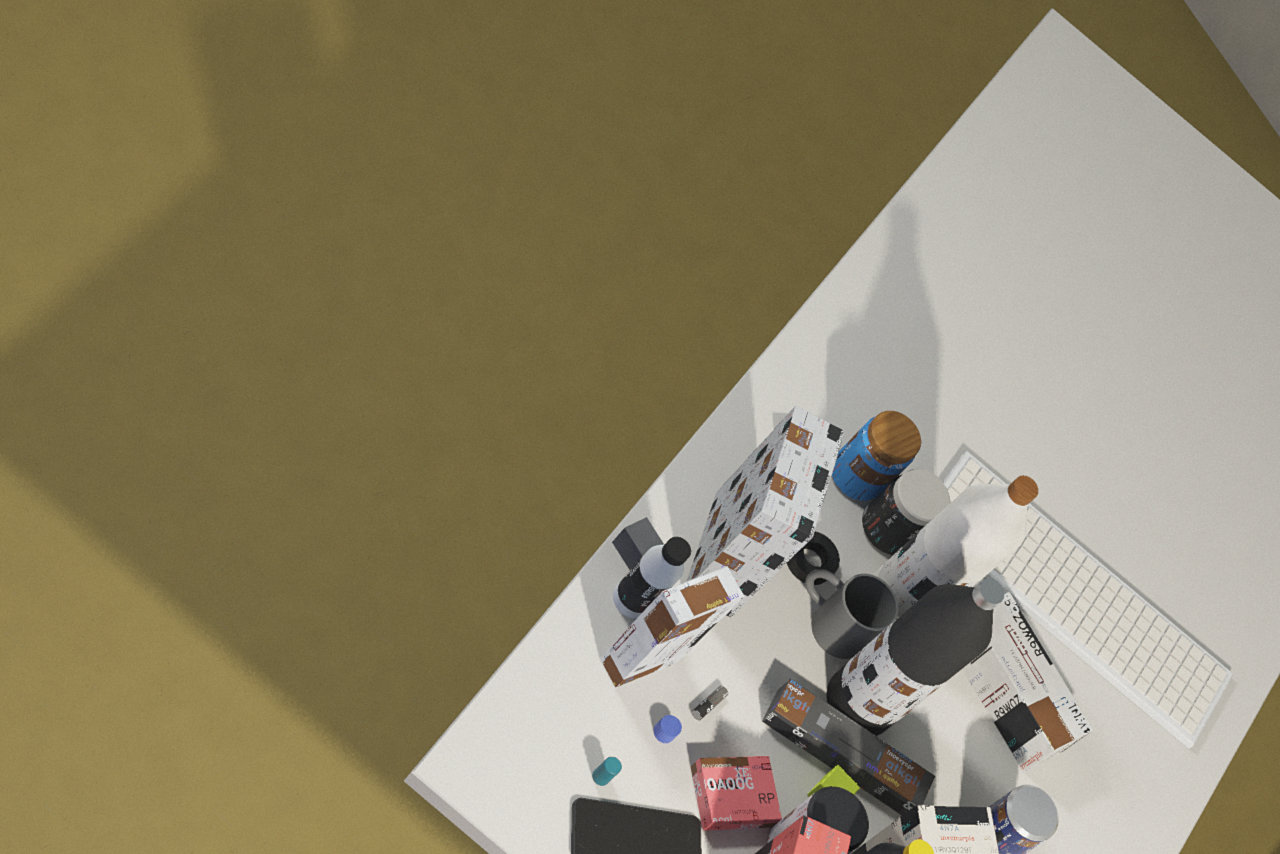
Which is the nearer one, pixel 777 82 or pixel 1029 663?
pixel 1029 663

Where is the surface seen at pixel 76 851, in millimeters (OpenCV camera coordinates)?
(-762, 574, 3454)

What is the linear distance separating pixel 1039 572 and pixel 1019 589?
44 millimetres

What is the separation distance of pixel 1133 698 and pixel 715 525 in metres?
0.58

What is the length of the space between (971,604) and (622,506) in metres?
1.40

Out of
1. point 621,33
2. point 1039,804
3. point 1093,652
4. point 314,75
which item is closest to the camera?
point 1039,804

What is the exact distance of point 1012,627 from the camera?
300.8cm

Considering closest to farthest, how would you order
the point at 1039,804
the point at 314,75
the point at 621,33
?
the point at 1039,804, the point at 314,75, the point at 621,33

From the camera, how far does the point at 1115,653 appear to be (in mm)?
3123

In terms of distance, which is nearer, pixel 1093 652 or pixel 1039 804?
pixel 1039 804

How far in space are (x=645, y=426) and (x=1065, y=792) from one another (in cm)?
131.7

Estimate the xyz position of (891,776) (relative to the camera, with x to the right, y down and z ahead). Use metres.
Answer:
(0.284, 0.395, 2.886)

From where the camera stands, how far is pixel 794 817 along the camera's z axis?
2768mm

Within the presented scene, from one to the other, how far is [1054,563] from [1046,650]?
11.5 centimetres

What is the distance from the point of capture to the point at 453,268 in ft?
13.63

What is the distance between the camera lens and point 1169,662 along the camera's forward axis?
10.321ft

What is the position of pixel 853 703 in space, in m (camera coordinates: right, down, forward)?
(0.242, 0.314, 2.898)

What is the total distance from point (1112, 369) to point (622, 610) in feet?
2.79

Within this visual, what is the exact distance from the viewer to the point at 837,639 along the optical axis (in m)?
2.95

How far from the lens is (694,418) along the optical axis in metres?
4.20

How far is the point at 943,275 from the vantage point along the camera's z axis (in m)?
3.33

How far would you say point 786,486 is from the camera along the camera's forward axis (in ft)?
9.15
